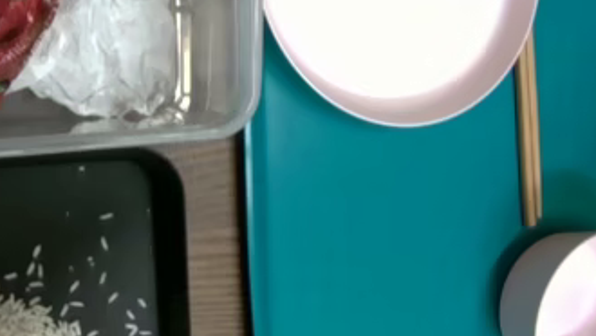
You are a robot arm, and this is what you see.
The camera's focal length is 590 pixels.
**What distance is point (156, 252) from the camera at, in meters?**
0.321 meters

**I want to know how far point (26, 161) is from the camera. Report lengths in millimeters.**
292 millimeters

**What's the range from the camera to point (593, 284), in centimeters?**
43.0 centimeters

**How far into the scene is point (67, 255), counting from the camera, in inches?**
11.9 inches

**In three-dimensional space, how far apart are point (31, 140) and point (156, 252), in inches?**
4.9 inches

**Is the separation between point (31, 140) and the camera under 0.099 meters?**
nope

